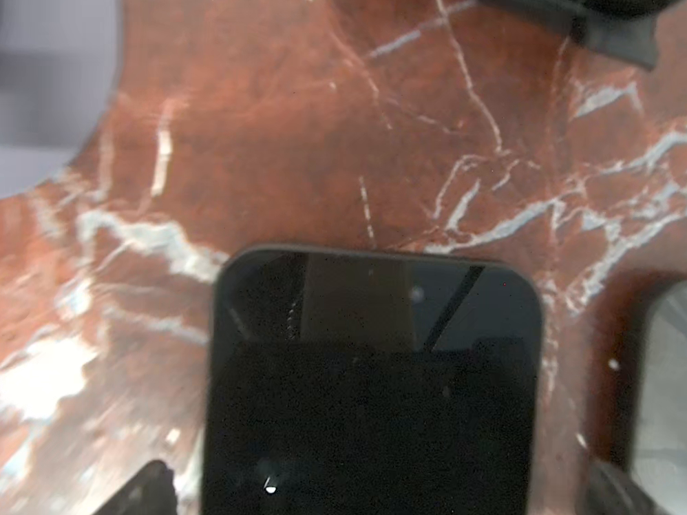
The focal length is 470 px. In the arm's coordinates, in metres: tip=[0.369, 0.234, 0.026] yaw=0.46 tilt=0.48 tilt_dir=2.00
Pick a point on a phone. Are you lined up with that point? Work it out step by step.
Phone: at (387, 440)
Going straight down, the gripper lands at: (367, 465)
Offset right in the picture ≈ 0.005 m
Offset up in the picture ≈ 0.005 m
Picture right, in the arm's axes = (cos(yaw), sin(yaw)) = (cos(0.46), sin(0.46)) = (0.896, 0.444)
Picture up, in the arm's axes = (-sin(yaw), cos(yaw)) = (-0.444, 0.896)
Move = offset right × picture right + offset up × picture up = 0.005 × (0.896, 0.444) + 0.005 × (-0.444, 0.896) = (0.002, 0.007) m
Goal = tip + move = (0.369, 0.234) + (0.002, 0.007) = (0.371, 0.241) m
Distance to move = √(0.002² + 0.007²) = 0.007 m
Lined up (within 0.02 m)? 0.007 < 0.02, so yes
